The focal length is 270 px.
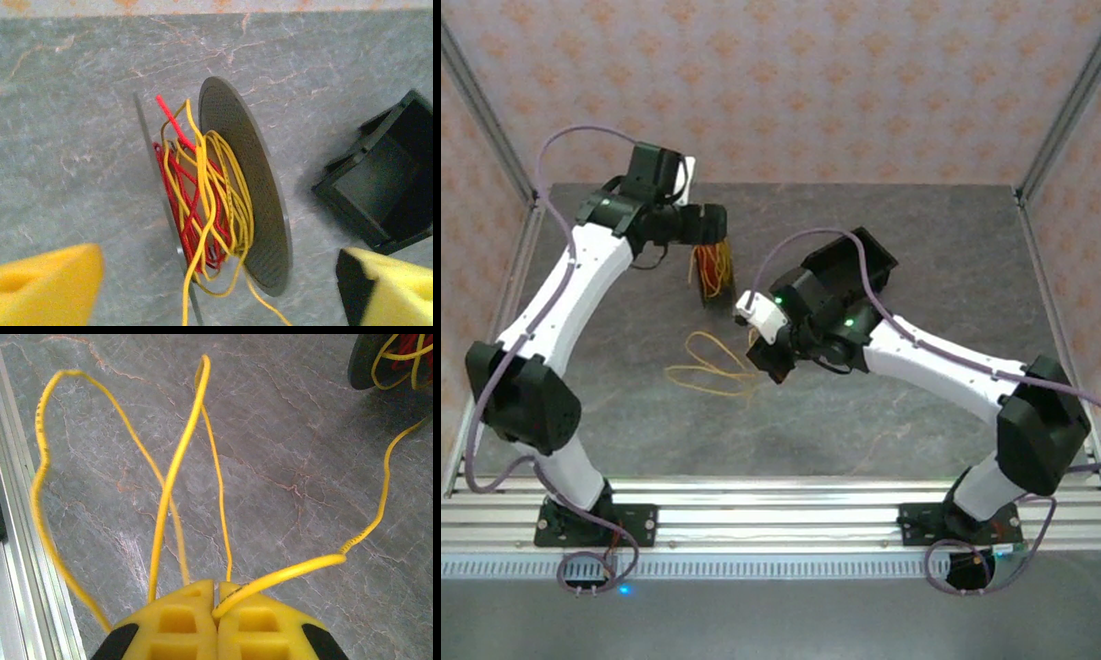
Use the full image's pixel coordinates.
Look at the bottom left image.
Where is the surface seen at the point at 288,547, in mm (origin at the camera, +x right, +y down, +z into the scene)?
(62, 47, 235)

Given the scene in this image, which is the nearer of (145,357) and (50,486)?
(50,486)

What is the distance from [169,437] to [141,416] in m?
0.046

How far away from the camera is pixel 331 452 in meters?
0.251

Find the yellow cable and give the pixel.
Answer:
(290, 572)

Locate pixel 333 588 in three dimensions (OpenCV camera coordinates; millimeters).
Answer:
(96, 78, 220)

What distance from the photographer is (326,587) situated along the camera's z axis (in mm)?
221

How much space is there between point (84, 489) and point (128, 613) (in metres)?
0.137

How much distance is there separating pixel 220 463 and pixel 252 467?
0.033 m

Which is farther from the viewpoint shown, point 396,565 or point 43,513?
point 43,513

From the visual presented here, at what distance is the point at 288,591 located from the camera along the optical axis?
225 mm

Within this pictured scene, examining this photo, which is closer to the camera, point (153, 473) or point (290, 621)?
point (290, 621)

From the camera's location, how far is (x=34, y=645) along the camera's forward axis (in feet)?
0.824

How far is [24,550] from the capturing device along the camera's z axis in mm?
282

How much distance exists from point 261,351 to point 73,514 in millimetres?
273

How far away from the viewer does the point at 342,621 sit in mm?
212

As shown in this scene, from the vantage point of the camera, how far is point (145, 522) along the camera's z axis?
0.263 meters

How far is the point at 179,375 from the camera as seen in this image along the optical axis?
0.306 metres

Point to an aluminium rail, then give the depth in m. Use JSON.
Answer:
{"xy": [20, 557], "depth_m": 0.278}
